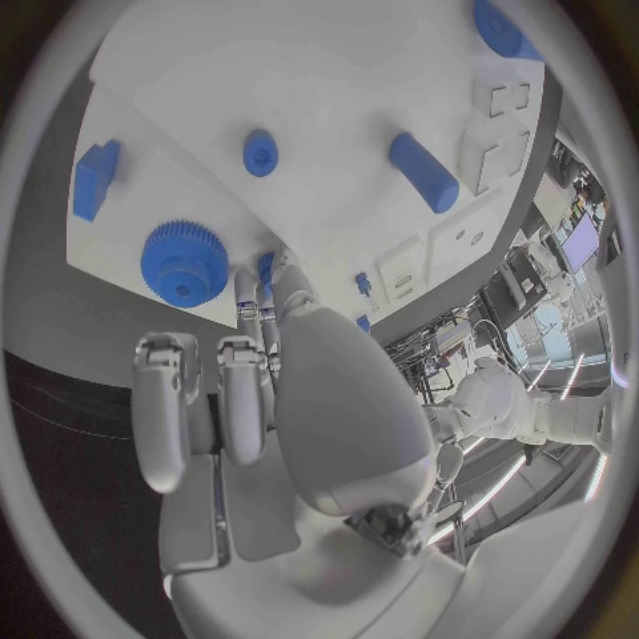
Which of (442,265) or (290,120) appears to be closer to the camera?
(290,120)

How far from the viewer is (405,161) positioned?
68mm

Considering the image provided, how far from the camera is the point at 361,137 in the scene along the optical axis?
67 millimetres

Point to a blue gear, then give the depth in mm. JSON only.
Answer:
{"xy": [180, 261], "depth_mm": 86}

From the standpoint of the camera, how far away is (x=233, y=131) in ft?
0.171

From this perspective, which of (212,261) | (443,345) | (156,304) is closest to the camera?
(212,261)

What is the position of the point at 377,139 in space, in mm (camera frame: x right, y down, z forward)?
(32, -72, 69)

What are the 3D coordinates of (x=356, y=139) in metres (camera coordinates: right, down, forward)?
(0.020, -0.069, 0.068)

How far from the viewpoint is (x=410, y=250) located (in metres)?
0.162

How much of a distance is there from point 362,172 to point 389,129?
24mm

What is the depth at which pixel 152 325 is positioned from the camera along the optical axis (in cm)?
14.6

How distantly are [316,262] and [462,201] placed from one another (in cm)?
16.0

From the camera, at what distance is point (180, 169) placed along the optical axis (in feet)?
0.202

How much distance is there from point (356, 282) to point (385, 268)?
37mm

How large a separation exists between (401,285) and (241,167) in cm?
21.3

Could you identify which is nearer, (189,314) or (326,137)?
(326,137)

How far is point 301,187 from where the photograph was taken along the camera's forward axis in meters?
0.083

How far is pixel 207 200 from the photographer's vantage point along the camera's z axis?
8.0 cm
